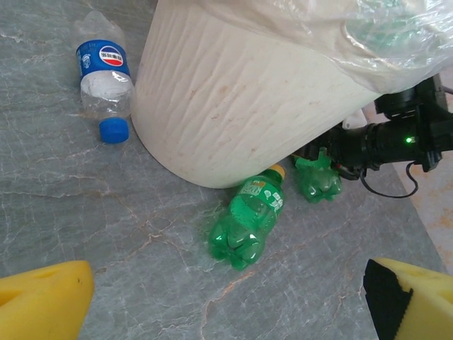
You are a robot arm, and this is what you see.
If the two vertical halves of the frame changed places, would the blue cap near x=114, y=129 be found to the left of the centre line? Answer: no
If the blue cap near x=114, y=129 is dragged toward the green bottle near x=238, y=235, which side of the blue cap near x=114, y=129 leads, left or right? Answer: right
